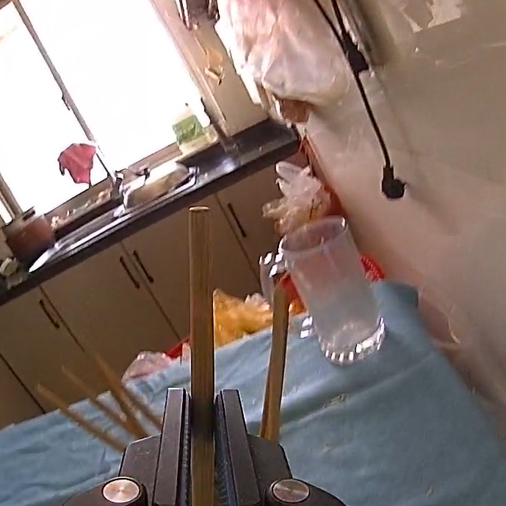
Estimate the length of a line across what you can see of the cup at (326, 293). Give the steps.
Physical span ≈ 7.4 cm
Endpoints: (304, 303), (366, 278)
Apparent span = sqrt((366 - 304)^2 + (303 - 278)^2) = 67 px
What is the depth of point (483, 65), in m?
0.28
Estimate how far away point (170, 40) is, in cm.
178.6
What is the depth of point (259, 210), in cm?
148.9
